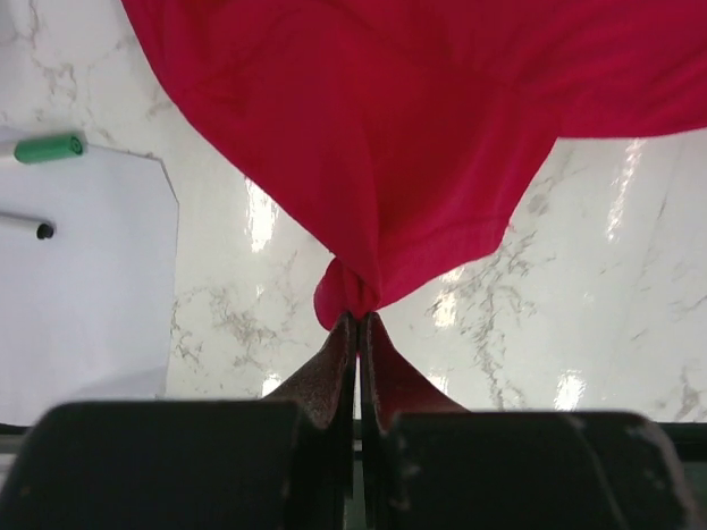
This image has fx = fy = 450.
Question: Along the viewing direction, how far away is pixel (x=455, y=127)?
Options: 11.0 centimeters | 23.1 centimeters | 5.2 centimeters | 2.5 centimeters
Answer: 23.1 centimeters

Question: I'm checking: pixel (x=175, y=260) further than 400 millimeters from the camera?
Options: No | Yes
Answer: No

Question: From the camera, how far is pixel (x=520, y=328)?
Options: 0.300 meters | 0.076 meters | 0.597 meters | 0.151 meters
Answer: 0.300 meters

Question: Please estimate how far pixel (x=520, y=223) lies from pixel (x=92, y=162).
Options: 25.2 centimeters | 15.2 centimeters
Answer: 25.2 centimeters

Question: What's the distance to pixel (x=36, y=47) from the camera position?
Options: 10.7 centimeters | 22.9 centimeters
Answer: 22.9 centimeters

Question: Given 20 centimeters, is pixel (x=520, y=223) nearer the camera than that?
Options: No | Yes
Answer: No

